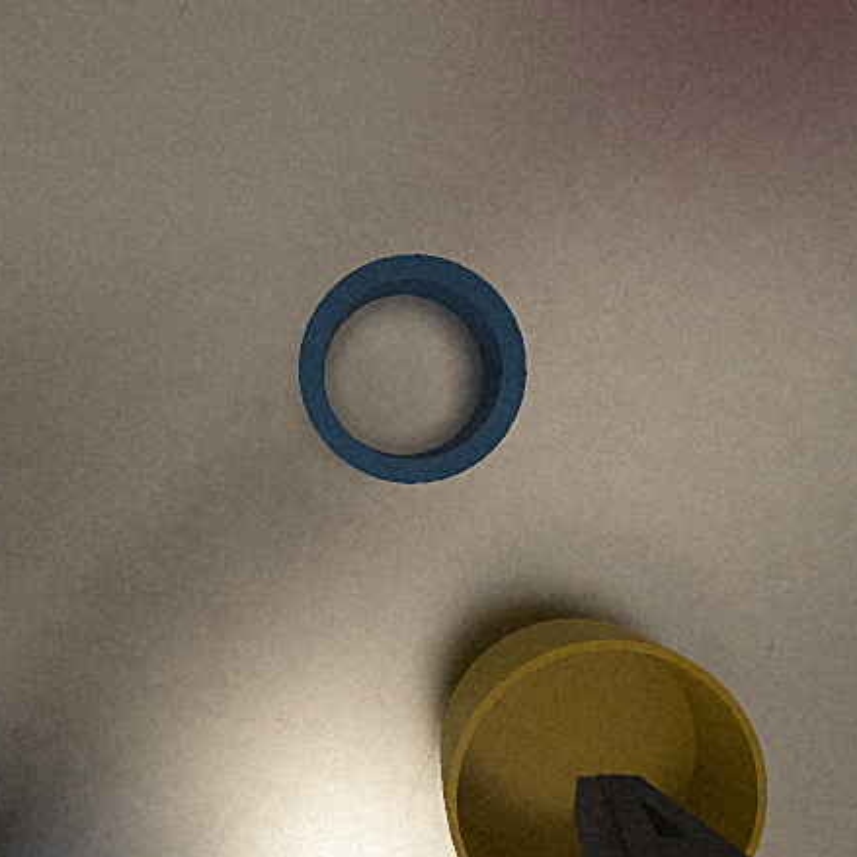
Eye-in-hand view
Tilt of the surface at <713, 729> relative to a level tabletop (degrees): 85
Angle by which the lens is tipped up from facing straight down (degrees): 6
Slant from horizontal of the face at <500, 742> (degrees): 0
